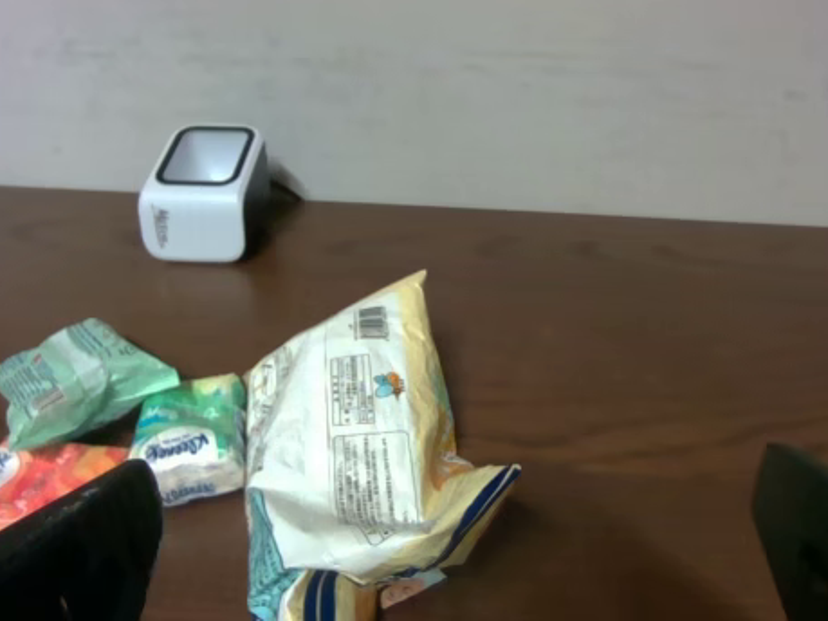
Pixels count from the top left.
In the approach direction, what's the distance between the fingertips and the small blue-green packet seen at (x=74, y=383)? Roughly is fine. 181 millimetres
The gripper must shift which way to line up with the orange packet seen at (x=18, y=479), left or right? left
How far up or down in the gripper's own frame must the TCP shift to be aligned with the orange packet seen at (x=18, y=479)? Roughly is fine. 117 millimetres down
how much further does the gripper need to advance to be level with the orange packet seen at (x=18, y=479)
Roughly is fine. 133 millimetres
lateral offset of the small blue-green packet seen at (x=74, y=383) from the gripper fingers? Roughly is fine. 193 millimetres left
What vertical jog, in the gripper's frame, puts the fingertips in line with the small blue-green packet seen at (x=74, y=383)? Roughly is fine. 96 millimetres down
